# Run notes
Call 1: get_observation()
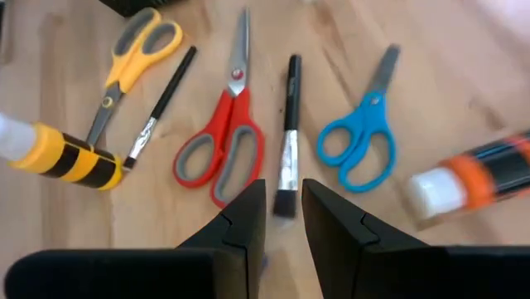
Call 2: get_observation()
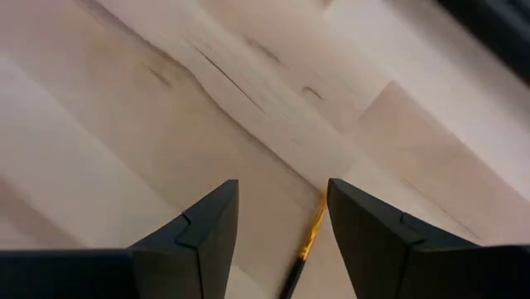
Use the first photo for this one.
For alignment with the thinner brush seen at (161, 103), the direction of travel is left.
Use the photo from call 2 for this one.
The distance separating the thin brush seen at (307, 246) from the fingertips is 0.05 m.
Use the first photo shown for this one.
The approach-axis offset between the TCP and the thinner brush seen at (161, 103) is 0.16 m.
